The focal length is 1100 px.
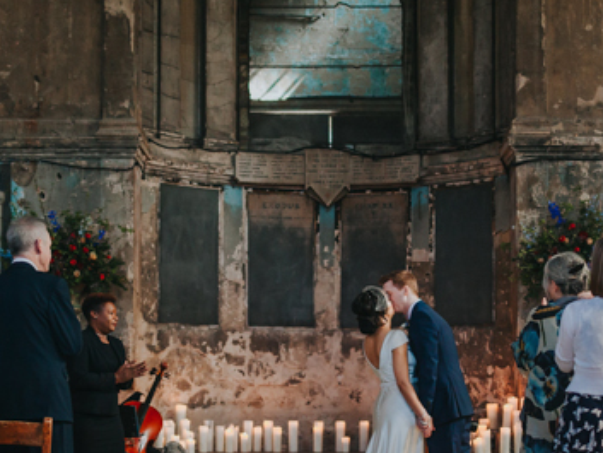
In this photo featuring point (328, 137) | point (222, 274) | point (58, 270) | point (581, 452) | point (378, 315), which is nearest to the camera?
point (581, 452)

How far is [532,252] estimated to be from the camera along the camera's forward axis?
29.5ft

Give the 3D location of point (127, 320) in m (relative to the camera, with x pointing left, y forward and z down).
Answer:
(1.45, 9.22, 0.79)

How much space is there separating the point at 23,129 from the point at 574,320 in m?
6.31

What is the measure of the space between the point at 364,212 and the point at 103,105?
109 inches

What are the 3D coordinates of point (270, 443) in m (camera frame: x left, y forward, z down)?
(0.25, 8.83, 1.75)

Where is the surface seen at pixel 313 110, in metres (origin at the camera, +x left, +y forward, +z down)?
(-0.16, 15.02, -1.56)

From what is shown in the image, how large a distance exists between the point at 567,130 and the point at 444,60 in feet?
6.01

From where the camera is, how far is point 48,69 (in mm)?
9559

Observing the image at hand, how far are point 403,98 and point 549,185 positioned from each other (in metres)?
2.60

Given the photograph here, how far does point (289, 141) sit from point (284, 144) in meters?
0.11

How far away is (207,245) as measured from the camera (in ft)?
34.2

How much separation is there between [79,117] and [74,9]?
93 cm

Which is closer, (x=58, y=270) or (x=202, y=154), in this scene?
(x=58, y=270)

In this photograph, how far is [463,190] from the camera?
10280 mm

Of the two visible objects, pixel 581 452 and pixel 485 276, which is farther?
pixel 485 276

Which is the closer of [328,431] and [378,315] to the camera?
[378,315]

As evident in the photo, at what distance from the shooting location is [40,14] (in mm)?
9613

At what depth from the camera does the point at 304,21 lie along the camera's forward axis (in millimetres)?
15433

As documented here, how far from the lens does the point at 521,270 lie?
9.14 metres

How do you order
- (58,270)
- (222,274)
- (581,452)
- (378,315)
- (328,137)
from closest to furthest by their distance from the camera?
(581,452) → (378,315) → (58,270) → (222,274) → (328,137)

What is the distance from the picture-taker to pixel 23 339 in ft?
15.8

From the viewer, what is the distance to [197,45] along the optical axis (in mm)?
10914
